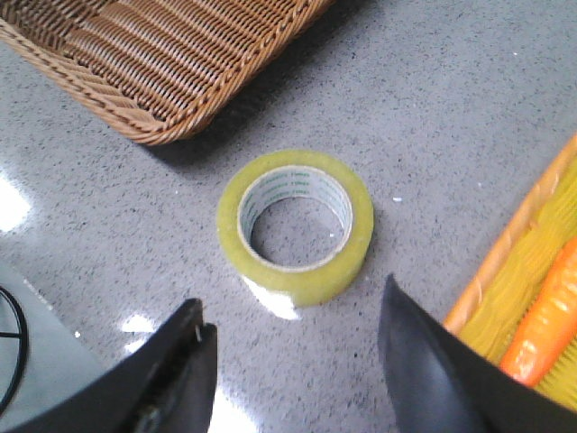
Pushing the yellow tape roll away from the toy carrot: right or left, camera view?
a) left b) right
a)
If the photo were rotated 90 degrees clockwise, would the toy carrot appear below or above the yellow tape roll?
a) above b) below
b)
If a level laser beam moves downward across the image from its top, which of the toy carrot or the yellow tape roll does it cross first?
a) the toy carrot b) the yellow tape roll
b)
Sweeping sideways from the photo's centre, which direction gets you to the yellow basket located at (485, 316) before you hit the edge, left or right?
a) right b) left
a)
With a gradient filter shading the upper part of the frame, which of the yellow tape roll or the toy carrot receives heavier shading?
a) the yellow tape roll b) the toy carrot
a)
